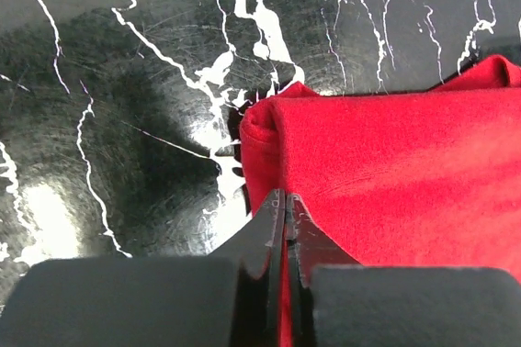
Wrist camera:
How far is the red cloth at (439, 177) beyond where the jaws currently end, along the gripper axis?
=> Approximately 0.042 m.
how far left or right do the fingers have to go to be in line with the red cloth
=> Roughly 0.088 m to the right for the red cloth.
